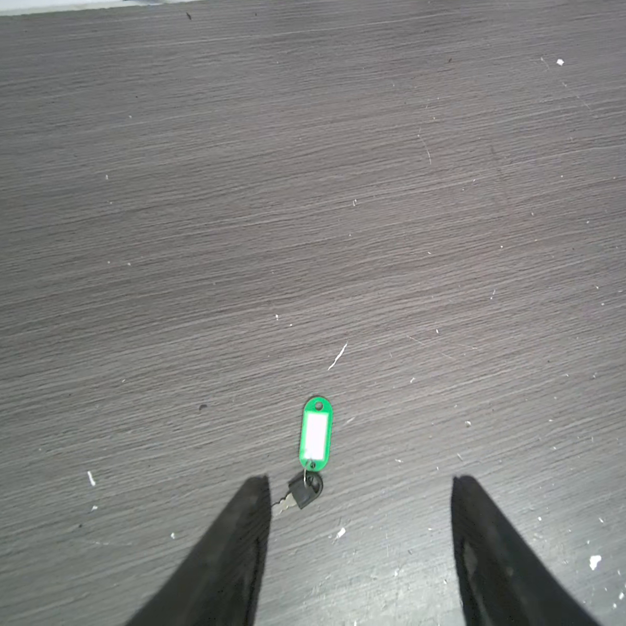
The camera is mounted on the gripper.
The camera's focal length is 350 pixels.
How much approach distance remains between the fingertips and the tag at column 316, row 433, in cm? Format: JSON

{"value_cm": 12.7}

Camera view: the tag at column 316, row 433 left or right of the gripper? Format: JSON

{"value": "left"}

